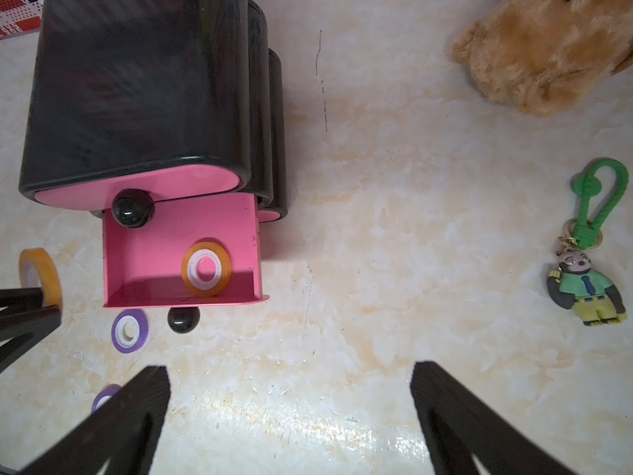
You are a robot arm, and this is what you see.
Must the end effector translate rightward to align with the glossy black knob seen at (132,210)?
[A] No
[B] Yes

[A]

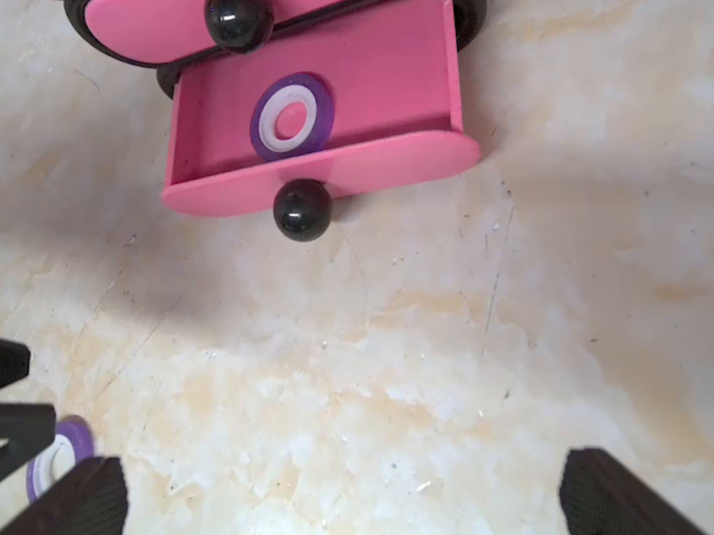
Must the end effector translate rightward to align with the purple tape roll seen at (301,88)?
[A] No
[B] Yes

[A]

